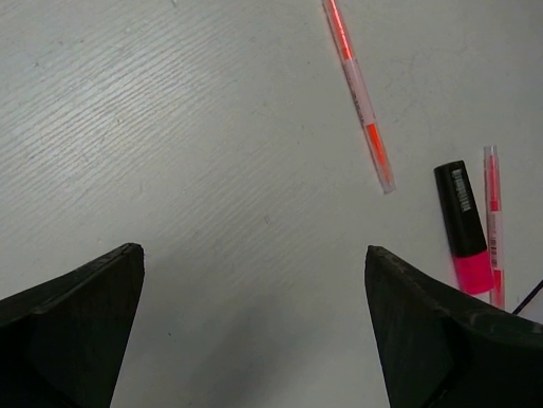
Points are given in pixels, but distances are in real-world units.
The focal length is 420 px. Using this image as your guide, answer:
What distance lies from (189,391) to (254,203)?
0.431 ft

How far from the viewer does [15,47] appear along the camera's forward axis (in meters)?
0.234

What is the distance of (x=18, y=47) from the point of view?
0.769 feet

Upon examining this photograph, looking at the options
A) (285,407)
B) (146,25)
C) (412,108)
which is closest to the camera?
(146,25)

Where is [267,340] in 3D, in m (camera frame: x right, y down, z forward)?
(-0.003, 0.095, 0.286)

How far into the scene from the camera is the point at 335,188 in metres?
0.298

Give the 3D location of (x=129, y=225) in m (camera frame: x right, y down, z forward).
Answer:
(-0.088, 0.013, 0.256)

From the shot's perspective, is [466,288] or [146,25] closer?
[146,25]

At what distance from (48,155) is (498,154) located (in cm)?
33.5

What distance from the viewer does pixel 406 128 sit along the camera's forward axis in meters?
0.315

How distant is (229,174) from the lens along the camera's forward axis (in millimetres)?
275

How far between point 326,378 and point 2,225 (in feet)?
0.775

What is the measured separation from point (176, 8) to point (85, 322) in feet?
0.725

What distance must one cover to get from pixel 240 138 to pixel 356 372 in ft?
0.629

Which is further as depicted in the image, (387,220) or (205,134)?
(387,220)

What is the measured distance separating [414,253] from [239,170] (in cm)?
15.2

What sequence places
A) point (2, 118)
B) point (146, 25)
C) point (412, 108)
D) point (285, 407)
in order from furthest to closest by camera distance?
point (412, 108)
point (285, 407)
point (146, 25)
point (2, 118)

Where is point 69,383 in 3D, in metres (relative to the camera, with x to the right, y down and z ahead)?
(-0.047, 0.042, 0.094)

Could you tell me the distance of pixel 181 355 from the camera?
0.268 m

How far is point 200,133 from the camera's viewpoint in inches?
10.55

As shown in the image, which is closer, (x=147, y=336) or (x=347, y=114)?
(x=147, y=336)

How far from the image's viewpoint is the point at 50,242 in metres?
0.242

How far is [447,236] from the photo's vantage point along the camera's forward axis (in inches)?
12.99
